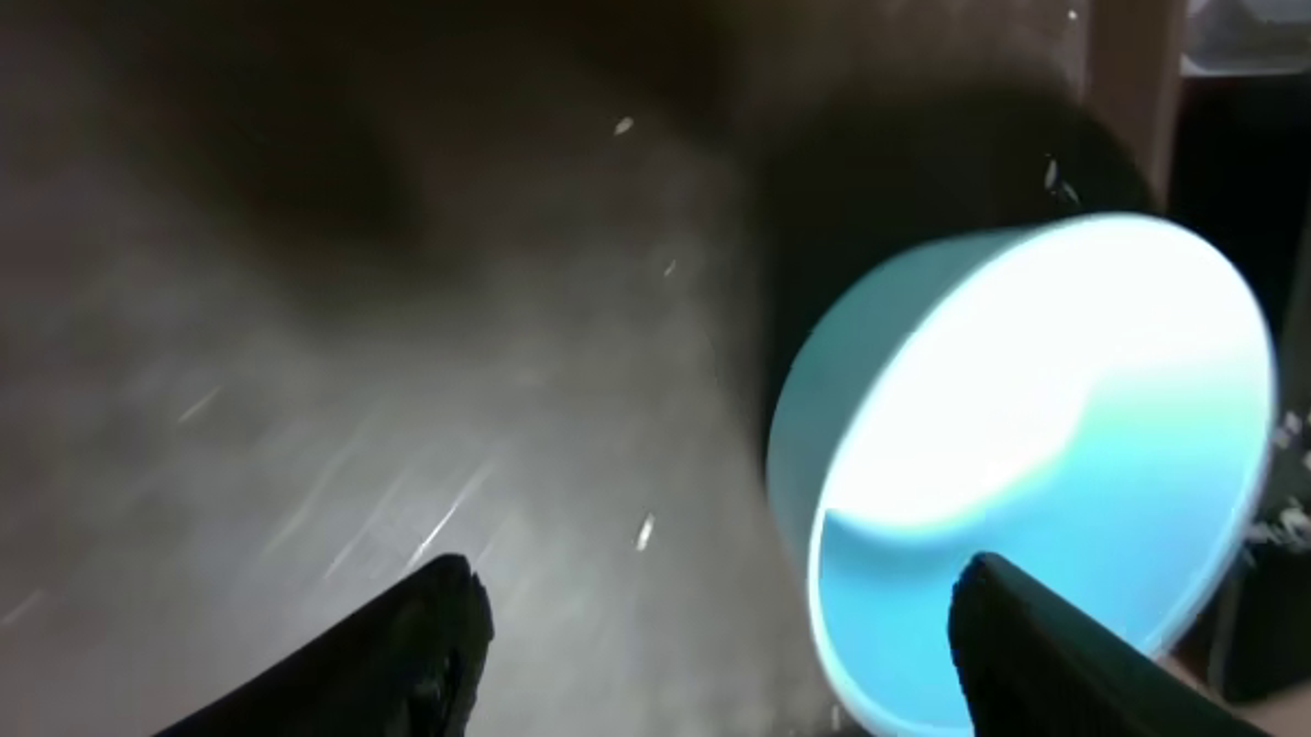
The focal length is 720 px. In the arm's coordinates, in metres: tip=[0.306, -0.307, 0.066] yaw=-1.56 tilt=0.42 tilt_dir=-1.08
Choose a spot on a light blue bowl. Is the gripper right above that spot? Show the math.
Light blue bowl: pixel (1034, 452)
Going straight down, the gripper lands at: (590, 419)
Error right in the picture ≈ 0.123 m
Error up in the picture ≈ -0.023 m
Picture right, in the arm's axes = (cos(yaw), sin(yaw)) = (cos(-1.56), sin(-1.56)) = (0.011, -1.000)
Picture up, in the arm's axes = (-sin(yaw), cos(yaw)) = (1.000, 0.011)
Move = error right × picture right + error up × picture up = 0.123 × (0.011, -1.000) + (-0.023) × (1.000, 0.011) = (-0.022, -0.123) m
Goal = tip + move = (0.306, -0.307) + (-0.022, -0.123) = (0.284, -0.430) m
Distance to move = √((-0.022)² + (-0.123)²) = 0.125 m
Lined up (within 0.02 m)? 0.125 ≥ 0.02, so no
